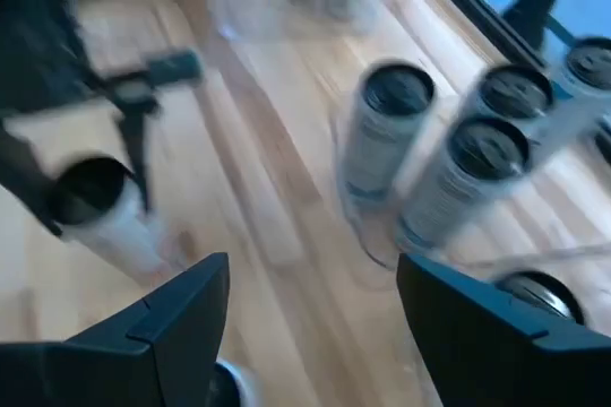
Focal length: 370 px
[INFO] the soda can near (592, 78) L-R distance from jaws (inches; positive means right): 8.6
[INFO] remaining TCP advance to the soda can near (592, 78) (inches): 7.5
[INFO] EE-frame vertical error the soda can near (592, 78) (inches; use signs: + is up): 1.9
